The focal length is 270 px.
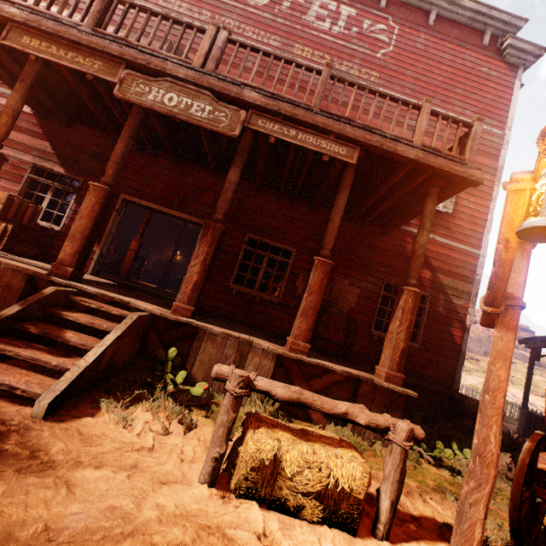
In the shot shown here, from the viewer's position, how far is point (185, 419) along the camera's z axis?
295 centimetres

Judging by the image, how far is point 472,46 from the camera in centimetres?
892

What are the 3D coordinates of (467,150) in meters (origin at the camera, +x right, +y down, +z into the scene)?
(3.45, -2.18, 4.86)

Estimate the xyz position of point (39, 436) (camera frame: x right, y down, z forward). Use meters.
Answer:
(-1.86, 1.30, 2.17)

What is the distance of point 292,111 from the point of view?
14.7ft

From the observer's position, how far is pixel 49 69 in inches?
222

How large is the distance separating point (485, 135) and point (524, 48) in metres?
3.16

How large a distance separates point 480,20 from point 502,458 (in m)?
12.4

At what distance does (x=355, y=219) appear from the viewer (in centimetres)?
781

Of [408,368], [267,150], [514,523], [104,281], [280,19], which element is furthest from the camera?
[280,19]

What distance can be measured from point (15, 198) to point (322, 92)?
685 centimetres

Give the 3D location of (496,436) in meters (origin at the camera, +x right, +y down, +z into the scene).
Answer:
(1.92, 1.41, 2.35)

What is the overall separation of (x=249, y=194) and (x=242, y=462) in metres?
6.61

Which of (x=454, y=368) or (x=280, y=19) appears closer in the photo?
(x=454, y=368)

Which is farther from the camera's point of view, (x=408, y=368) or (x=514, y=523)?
(x=408, y=368)

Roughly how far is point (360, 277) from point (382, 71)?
6572 mm

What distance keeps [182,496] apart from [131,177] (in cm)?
762

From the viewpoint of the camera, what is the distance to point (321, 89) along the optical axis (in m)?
4.72

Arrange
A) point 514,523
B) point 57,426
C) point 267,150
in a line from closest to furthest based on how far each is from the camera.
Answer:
point 57,426 < point 514,523 < point 267,150

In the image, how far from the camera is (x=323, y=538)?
6.66ft

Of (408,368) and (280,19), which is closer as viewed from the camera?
(408,368)

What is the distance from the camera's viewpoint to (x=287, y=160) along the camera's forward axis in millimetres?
5785

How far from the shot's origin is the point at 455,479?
3.90m
